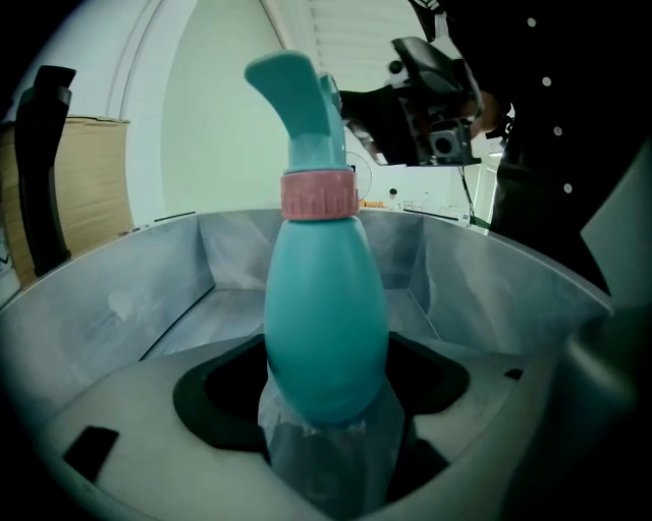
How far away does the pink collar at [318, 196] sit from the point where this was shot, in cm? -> approximately 5.3 cm
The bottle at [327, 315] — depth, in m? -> approximately 0.056 m
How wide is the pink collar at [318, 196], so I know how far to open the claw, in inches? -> approximately 0.7 in
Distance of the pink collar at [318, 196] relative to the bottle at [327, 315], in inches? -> approximately 1.7 in
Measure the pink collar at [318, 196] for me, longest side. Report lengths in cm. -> approximately 3.0 cm
